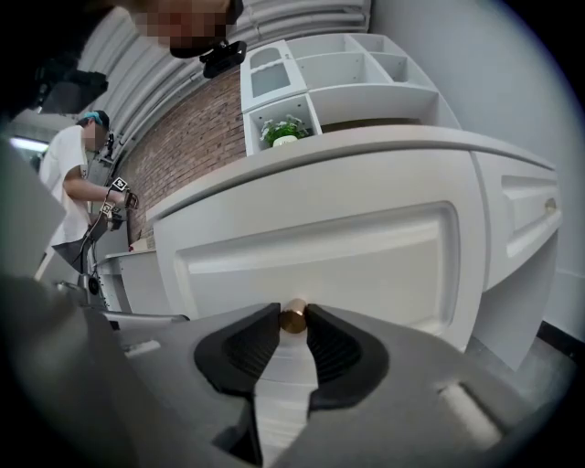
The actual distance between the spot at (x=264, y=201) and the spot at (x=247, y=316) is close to 86 millimetres.
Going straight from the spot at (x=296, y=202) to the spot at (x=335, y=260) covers 55 millimetres.
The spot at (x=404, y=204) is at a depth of 93 millimetres.
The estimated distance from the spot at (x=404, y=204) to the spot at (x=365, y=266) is 61 millimetres.
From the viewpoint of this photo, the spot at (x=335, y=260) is 106 millimetres away.
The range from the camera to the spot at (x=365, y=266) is 102 millimetres.
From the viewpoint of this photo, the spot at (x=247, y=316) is 79 millimetres away.
